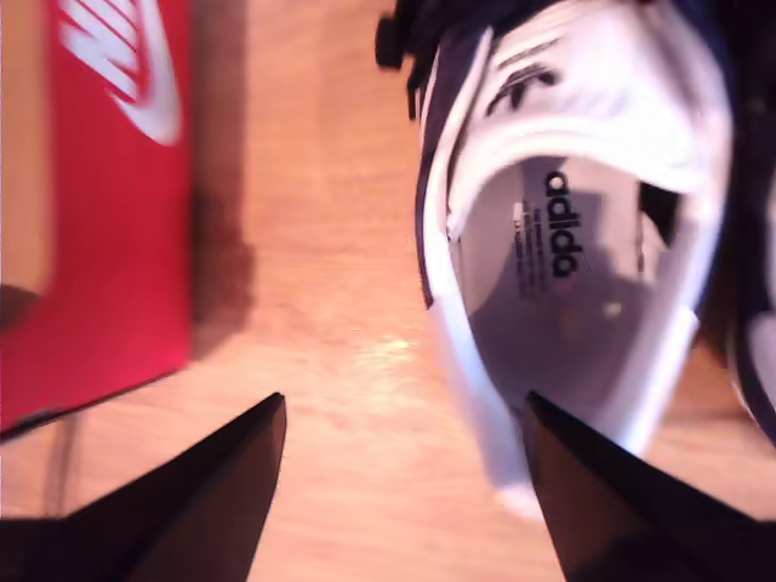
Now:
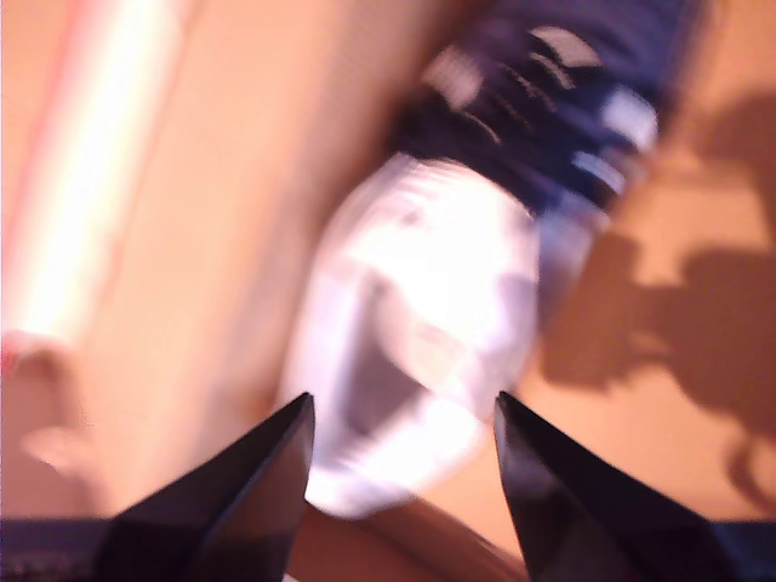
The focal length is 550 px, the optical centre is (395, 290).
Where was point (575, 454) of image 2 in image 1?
on the gripper
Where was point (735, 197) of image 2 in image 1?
out of view
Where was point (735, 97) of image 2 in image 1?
out of view
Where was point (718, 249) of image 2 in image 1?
out of view
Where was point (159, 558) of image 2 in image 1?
on the gripper
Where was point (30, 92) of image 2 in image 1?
out of view
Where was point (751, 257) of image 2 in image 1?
out of view
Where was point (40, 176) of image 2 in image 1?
out of view
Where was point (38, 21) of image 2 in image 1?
out of view
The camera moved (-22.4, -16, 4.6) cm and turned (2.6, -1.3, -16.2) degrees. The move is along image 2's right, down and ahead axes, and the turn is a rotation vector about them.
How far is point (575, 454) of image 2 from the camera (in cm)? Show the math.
In image 1: it moves with the camera, so can't triangulate
Depth by eye ≈ 9.9 cm
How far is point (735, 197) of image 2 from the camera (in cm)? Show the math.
In image 1: out of view, so can't triangulate
Depth by eye ≈ 23.4 cm
